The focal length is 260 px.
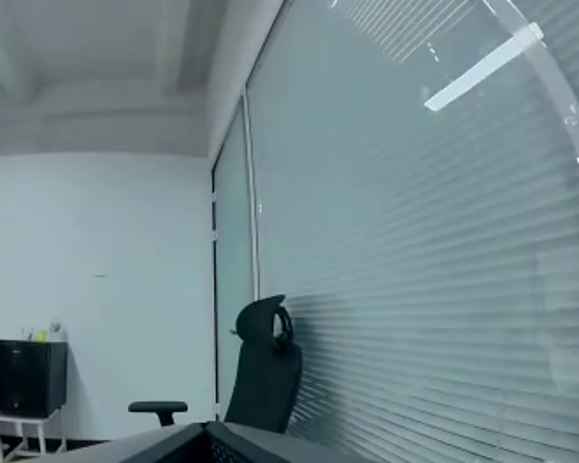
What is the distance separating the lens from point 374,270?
61.9 centimetres

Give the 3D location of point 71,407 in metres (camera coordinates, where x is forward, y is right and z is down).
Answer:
(1.198, -1.545, 1.245)

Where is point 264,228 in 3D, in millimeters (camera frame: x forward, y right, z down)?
(1184, -110, -13)

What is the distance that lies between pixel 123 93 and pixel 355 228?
8.967ft

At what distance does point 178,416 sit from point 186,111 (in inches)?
110.91

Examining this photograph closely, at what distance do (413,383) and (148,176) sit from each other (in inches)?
88.66

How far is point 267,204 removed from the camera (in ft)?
3.840

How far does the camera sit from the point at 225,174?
185.4 centimetres

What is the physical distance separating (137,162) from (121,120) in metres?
0.563

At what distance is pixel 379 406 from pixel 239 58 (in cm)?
188.7

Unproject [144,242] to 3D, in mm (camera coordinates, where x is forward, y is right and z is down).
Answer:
(1859, -1108, 53)

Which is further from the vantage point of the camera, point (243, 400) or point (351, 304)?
point (243, 400)

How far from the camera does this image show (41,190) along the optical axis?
1.580m

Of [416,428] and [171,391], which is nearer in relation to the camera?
[416,428]

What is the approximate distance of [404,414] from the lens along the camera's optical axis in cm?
46.3

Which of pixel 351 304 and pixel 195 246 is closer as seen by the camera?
pixel 351 304

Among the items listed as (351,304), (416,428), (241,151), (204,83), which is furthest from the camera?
(204,83)

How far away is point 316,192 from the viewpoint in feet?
2.817

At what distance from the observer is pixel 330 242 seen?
0.774 m

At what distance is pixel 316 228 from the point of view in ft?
2.763

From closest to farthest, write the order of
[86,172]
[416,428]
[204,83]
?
[416,428] < [86,172] < [204,83]

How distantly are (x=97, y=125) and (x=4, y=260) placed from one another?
57.96 inches

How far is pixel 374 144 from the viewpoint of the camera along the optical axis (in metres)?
0.652
